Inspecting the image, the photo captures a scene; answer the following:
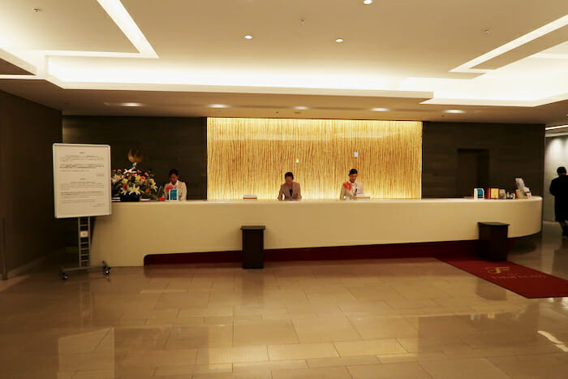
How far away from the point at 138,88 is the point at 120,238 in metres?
2.49

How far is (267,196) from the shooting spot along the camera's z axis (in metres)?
10.2

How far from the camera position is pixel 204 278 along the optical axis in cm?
604

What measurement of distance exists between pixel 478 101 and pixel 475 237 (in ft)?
9.10

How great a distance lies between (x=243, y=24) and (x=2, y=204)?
4.69 meters

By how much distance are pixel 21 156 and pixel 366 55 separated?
19.6 feet

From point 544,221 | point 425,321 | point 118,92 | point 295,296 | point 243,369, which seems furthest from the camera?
point 544,221

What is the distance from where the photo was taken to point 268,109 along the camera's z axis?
27.5 feet

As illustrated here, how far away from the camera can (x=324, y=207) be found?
22.9 ft

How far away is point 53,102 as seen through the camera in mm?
7422

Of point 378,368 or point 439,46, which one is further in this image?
point 439,46

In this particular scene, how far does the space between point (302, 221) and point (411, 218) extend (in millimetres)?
2053

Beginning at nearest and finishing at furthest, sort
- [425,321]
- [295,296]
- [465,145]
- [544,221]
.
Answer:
[425,321] < [295,296] < [465,145] < [544,221]

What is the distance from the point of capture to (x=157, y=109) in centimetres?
852

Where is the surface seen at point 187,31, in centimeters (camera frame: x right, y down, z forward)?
(-120, -196, 490)

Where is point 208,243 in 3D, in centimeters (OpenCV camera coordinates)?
(-129, 93, 681)

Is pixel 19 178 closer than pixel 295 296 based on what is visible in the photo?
No

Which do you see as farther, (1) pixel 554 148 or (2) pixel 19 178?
(1) pixel 554 148

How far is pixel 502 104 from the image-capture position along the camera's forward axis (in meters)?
8.05

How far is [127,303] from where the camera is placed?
4.88m

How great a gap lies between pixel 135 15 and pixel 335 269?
15.3ft

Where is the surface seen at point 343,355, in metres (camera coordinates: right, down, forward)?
(0.53, 1.48, 3.54)

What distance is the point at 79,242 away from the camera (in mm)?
6293
